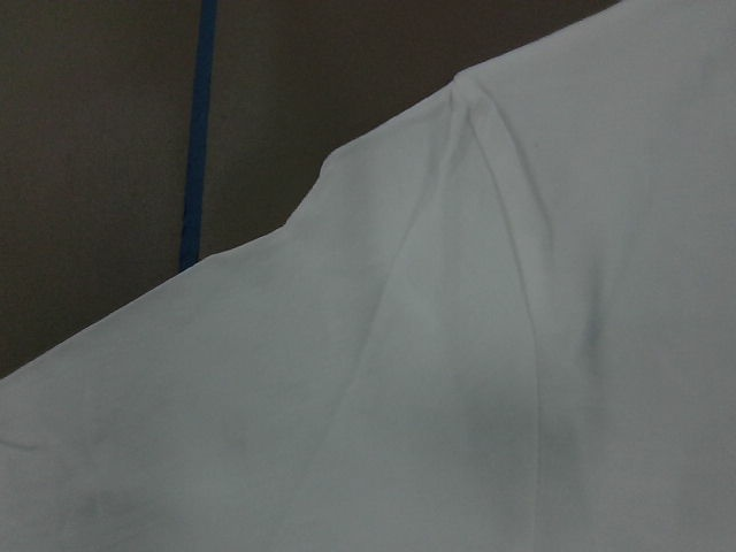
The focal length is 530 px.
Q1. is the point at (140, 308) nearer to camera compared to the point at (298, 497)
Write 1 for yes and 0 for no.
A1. 0

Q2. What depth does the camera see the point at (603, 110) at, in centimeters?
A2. 20.5 cm

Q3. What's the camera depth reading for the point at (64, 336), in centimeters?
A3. 25.6 cm

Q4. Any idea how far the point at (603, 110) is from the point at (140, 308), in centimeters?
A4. 21.4 cm

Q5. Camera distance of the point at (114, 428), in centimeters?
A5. 23.4 cm

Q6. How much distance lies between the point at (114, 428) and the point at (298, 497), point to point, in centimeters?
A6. 9.2 cm

